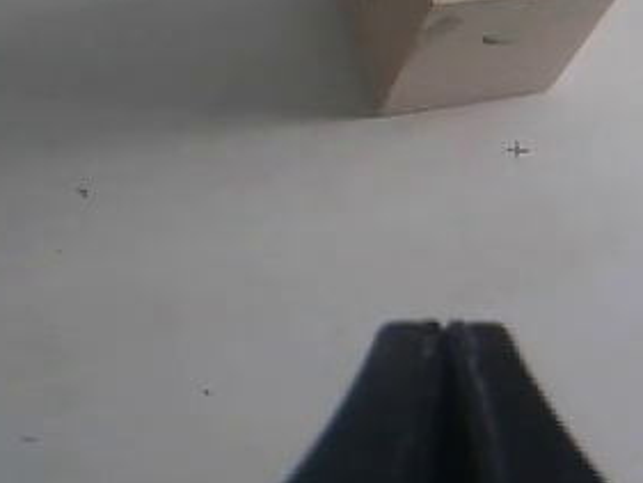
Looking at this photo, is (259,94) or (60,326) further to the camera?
(259,94)

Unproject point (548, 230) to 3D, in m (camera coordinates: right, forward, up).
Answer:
(0.088, 0.436, 0.004)

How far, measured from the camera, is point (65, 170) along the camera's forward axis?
1.343 ft

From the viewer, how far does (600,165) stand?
0.454 meters

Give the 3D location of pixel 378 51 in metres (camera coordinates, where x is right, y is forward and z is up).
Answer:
(0.022, 0.428, 0.073)

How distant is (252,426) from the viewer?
0.385 metres

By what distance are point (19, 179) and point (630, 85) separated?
0.825ft

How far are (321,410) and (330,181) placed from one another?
0.284ft

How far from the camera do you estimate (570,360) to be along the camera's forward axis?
0.415 meters

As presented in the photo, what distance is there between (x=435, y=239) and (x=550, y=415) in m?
0.332

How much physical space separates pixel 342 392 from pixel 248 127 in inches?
4.21

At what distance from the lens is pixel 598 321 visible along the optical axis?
0.424 meters

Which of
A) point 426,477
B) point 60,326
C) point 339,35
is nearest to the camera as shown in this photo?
point 426,477

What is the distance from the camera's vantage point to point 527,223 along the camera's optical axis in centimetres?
43.6

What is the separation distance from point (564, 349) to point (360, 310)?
0.254 ft

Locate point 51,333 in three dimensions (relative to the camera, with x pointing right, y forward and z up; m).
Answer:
(-0.087, 0.385, -0.029)

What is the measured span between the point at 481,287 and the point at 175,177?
12.0cm

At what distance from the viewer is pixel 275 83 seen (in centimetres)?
44.0

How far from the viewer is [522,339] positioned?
1.363ft

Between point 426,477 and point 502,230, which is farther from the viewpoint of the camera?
point 502,230

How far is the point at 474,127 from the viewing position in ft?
1.477

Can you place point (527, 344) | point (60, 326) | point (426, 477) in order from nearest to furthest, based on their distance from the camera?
point (426, 477) → point (60, 326) → point (527, 344)

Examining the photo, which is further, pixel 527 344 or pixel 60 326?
pixel 527 344
